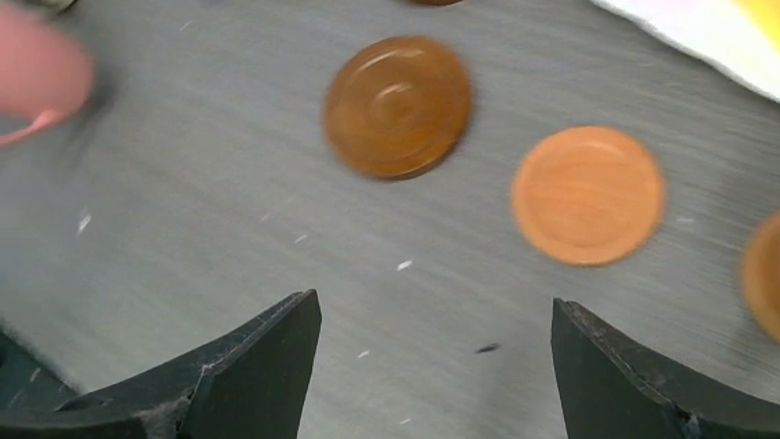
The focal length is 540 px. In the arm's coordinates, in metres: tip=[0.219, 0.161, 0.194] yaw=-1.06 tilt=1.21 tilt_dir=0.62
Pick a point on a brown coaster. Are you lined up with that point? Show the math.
Brown coaster: at (399, 101)
Spot straight below the gripper: (522, 372)
Gap right in the picture ≈ -0.076 m
Gap up in the picture ≈ 0.186 m
Picture right, in the arm's axes = (cos(yaw), sin(yaw)) = (cos(-1.06), sin(-1.06)) = (0.489, -0.872)
Picture up, in the arm's axes = (-sin(yaw), cos(yaw)) = (0.872, 0.489)
Move = gap right × picture right + gap up × picture up = -0.076 × (0.489, -0.872) + 0.186 × (0.872, 0.489) = (0.125, 0.157) m
New position = tip + move = (0.219, 0.161) + (0.125, 0.157) = (0.344, 0.318) m
Distance to move = √(0.125² + 0.157²) = 0.201 m
Lined up (within 0.02 m)? 0.201 ≥ 0.02, so no
